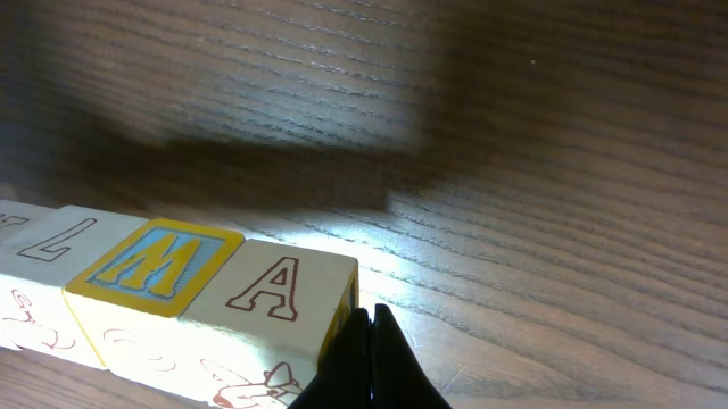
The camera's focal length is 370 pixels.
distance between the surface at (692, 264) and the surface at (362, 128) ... 11.1 cm.
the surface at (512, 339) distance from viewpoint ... 13.3 cm.
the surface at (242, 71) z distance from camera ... 11.6 cm.
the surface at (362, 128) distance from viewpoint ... 11.6 cm.
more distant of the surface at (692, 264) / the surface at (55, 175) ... The surface at (55, 175).
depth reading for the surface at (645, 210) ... 11.0 cm.
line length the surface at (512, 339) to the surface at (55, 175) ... 18.4 cm.
